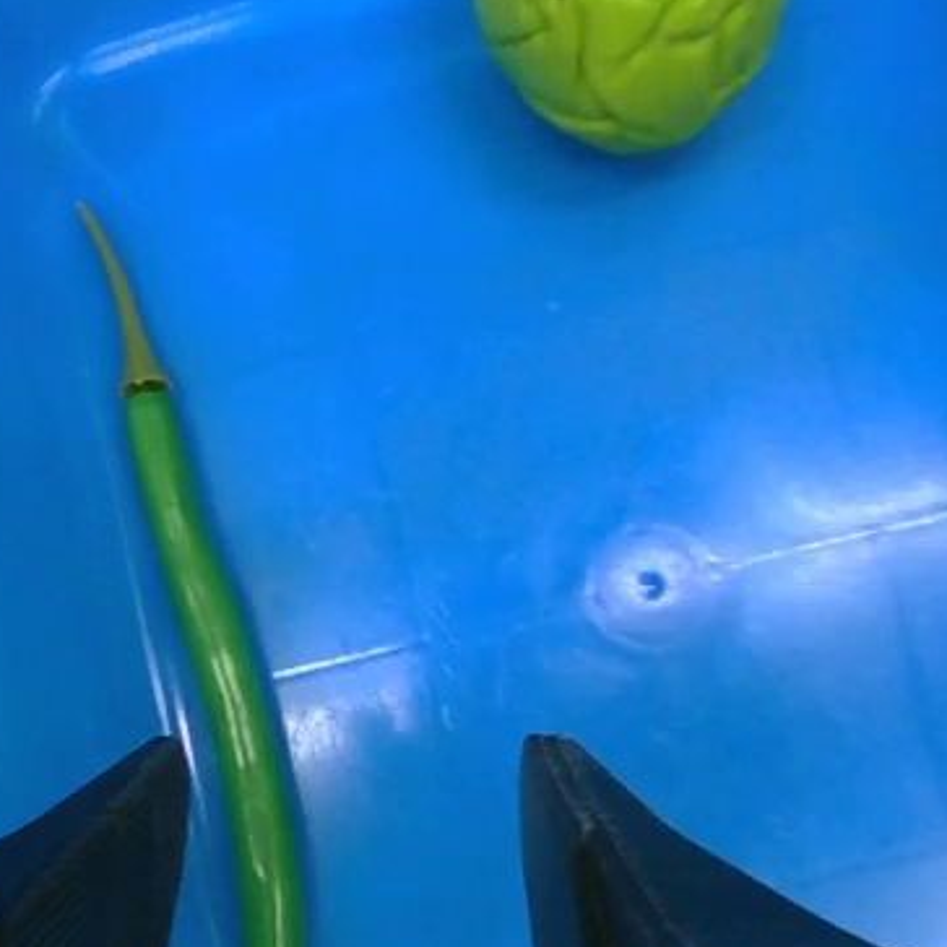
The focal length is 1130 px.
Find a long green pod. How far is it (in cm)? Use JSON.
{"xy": [214, 610], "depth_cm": 25.8}
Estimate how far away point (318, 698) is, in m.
0.266
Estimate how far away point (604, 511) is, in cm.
26.6
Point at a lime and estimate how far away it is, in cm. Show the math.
Pixel: (628, 40)
Edge pixels: (503, 68), (760, 68)
Size in the image = 760 - 503 = 257 px
Physical size: about 5.4 cm
Distance from the camera = focal length * physical size / size in the image = 1130 * 5.4 / 257 = 23.7 cm
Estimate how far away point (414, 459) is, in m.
0.269
